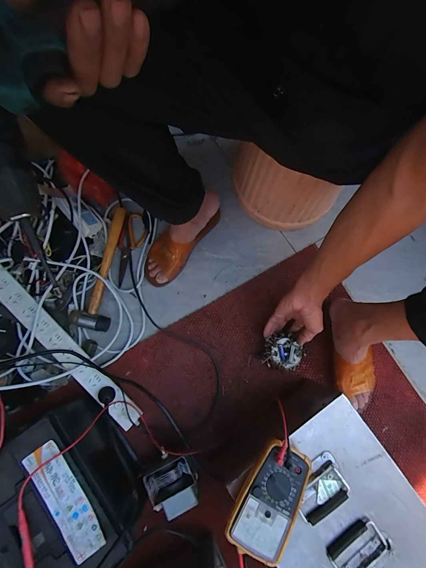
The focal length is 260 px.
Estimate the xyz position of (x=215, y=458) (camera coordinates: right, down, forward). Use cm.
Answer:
(0.5, 40.4, 60.2)

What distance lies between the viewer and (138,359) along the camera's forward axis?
64.3 centimetres

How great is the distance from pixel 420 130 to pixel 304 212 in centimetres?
38.6

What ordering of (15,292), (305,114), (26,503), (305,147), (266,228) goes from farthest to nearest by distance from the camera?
(266,228) → (15,292) → (26,503) → (305,147) → (305,114)

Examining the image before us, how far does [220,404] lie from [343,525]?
30.2 cm

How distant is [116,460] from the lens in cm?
57.2

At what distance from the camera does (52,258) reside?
2.015 feet

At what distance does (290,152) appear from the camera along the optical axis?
1.250ft

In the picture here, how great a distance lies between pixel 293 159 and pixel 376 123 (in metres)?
0.11

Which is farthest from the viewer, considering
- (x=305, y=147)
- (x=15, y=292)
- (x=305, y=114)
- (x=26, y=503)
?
(x=15, y=292)

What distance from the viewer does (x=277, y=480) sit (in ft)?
1.37

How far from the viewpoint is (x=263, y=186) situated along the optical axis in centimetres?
61.2

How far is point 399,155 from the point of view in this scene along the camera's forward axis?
30.2 centimetres

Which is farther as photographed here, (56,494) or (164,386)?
(164,386)

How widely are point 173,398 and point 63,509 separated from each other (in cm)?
27.9

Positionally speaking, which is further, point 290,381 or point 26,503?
point 290,381

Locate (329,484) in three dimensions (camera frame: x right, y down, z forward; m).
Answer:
(0.204, 0.350, 0.454)

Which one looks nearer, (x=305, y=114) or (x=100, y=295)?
(x=305, y=114)

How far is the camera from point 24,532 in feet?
1.28

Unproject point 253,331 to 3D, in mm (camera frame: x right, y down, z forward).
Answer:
(103, 121, 673)

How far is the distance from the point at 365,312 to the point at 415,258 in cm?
32.7

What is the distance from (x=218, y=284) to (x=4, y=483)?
549 mm

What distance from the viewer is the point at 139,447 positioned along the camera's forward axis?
2.036 feet
